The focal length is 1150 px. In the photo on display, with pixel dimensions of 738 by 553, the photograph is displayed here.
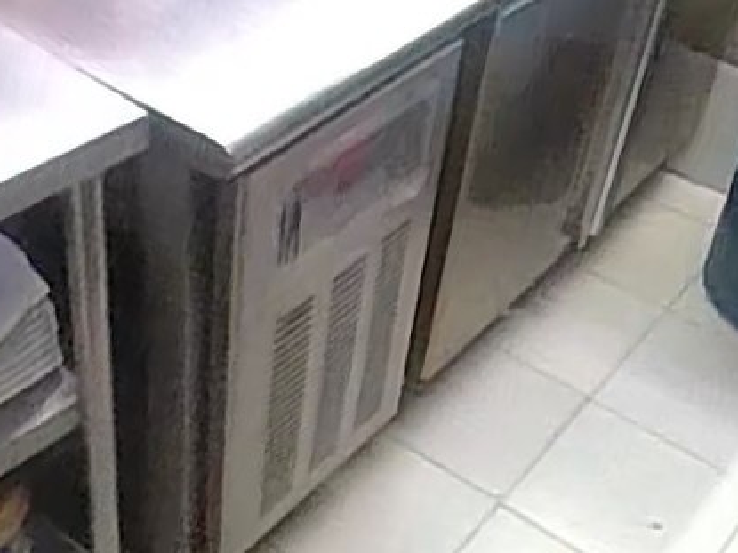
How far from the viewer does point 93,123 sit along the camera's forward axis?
40.79 inches

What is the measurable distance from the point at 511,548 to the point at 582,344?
1.338ft

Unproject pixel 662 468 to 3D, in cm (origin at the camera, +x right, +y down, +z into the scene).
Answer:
(43.4, 28.8, 176.0)

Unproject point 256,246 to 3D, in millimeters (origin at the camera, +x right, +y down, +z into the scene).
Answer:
(-112, -30, 1147)

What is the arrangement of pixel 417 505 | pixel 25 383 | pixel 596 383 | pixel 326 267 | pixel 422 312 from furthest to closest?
pixel 596 383 > pixel 417 505 > pixel 422 312 > pixel 326 267 > pixel 25 383

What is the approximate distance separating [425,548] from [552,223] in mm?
594

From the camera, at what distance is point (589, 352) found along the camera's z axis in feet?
6.226

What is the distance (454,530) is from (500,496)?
0.316 ft

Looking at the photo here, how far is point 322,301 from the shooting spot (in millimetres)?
1318

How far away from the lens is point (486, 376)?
1.857m

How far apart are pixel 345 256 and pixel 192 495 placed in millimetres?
328

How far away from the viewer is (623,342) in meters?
1.925

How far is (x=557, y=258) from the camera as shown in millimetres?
1916

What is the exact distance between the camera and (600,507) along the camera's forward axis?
171.8 cm

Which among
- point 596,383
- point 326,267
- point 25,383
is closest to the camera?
point 25,383

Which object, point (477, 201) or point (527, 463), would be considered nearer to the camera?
point (527, 463)

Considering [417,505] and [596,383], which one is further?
[596,383]

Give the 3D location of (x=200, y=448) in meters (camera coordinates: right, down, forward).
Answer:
(-0.191, 0.195, 1.286)

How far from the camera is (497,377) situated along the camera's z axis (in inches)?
72.88

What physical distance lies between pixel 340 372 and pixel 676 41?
1.060 m

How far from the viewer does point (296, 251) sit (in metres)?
1.221

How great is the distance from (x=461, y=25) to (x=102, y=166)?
0.445 meters
